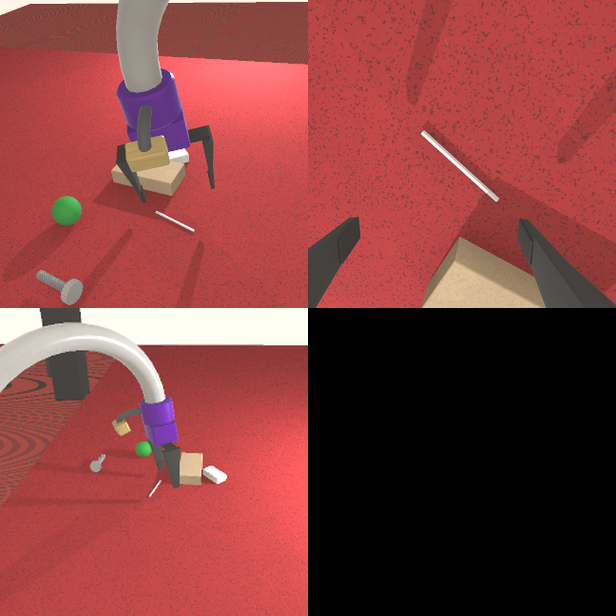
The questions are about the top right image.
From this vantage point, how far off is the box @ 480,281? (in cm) Approximately 16.0 cm.
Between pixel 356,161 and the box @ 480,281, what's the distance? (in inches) Approximately 4.7 in.
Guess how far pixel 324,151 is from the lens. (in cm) Approximately 17.4 cm.
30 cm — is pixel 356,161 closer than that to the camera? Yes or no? Yes.
